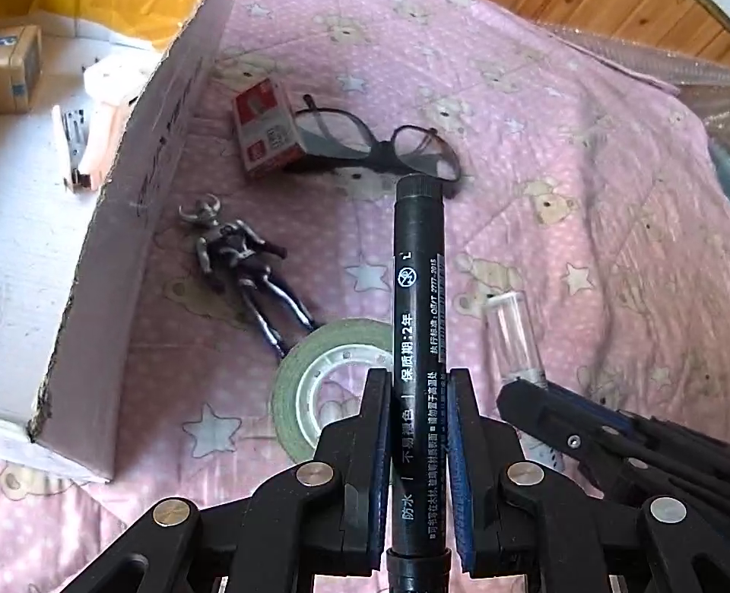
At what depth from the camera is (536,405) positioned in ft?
0.553

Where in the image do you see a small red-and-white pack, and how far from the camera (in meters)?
[265,127], 0.282 meters

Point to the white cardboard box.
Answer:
(145,182)

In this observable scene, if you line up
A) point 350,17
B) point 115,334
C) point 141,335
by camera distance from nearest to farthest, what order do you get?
point 115,334
point 141,335
point 350,17

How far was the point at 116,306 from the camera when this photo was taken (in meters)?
0.163

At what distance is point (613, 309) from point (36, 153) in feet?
1.464

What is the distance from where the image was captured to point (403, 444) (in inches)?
4.35

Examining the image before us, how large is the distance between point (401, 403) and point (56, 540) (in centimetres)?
17.9

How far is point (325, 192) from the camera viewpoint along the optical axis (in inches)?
12.02

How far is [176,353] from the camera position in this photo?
22.3cm

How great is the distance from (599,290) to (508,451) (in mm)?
296

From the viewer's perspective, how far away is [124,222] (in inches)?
5.86

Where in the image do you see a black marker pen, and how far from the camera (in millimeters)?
(415, 290), 116 millimeters

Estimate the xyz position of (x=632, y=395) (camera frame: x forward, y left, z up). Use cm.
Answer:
(31.9, -20.6, -8.2)

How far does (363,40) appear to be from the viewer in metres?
0.406

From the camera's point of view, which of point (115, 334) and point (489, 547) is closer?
point (489, 547)

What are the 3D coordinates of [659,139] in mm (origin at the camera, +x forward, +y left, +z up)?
(595, -455, 240)

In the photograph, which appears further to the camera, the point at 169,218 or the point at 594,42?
the point at 594,42

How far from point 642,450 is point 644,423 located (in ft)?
0.168

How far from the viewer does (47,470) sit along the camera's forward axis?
167 millimetres
